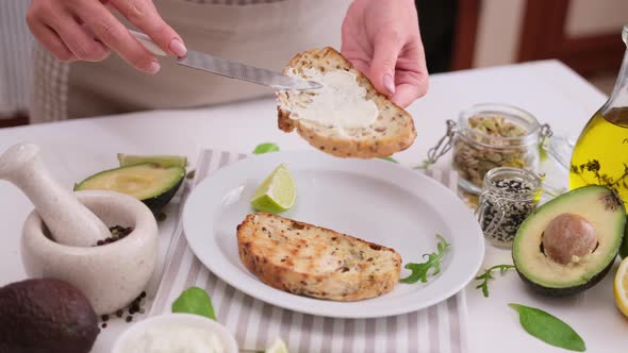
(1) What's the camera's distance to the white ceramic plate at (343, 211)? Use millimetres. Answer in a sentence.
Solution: The white ceramic plate at (343, 211) is at a depth of 1079 mm.
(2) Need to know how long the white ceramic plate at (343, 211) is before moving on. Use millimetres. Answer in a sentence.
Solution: The longest measurement of the white ceramic plate at (343, 211) is around 279 mm.
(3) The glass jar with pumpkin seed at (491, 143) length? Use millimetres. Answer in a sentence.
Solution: The longest visible dimension of the glass jar with pumpkin seed at (491, 143) is 124 mm.
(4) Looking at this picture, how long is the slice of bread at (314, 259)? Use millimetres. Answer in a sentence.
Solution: End to end, the slice of bread at (314, 259) spans about 139 mm.
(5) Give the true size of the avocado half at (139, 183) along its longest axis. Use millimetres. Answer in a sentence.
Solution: End to end, the avocado half at (139, 183) spans about 96 mm.
